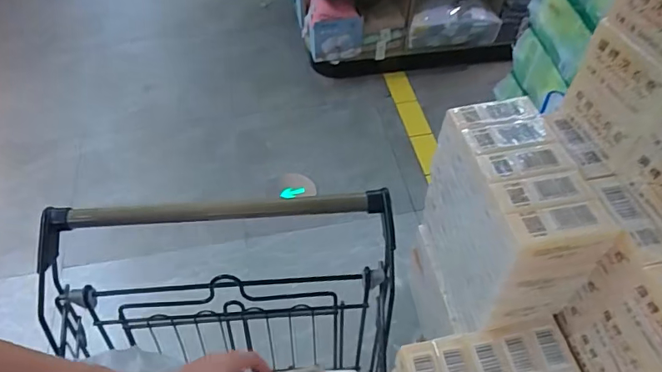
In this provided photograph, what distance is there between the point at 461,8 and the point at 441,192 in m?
1.945

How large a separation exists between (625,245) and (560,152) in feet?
0.326

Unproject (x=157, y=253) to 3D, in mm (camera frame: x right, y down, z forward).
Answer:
(-575, 225, 1582)

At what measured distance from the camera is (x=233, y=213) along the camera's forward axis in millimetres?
652

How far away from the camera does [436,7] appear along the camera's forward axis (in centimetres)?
209.2

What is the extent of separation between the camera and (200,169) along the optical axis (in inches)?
79.22

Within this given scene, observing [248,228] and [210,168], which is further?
[210,168]

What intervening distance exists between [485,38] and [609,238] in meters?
2.037

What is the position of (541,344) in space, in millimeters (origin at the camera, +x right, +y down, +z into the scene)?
(215, 161, 489)

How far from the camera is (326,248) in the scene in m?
1.627

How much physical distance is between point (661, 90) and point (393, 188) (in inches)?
60.89

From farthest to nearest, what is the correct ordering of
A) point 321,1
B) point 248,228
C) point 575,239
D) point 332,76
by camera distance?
point 332,76 > point 321,1 > point 248,228 > point 575,239

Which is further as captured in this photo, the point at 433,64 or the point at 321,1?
the point at 433,64

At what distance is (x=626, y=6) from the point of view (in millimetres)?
390

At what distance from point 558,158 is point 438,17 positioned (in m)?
1.791

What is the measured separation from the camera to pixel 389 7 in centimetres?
204.1

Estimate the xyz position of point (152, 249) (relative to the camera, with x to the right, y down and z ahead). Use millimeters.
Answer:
(-588, 211, 1581)

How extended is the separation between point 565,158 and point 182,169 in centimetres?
180.6

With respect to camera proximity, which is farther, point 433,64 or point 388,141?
point 433,64

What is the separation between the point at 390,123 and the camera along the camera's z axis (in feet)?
6.724

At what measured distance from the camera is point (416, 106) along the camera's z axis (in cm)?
205.6

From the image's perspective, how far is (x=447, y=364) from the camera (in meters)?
0.473

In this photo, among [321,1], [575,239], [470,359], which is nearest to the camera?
[575,239]
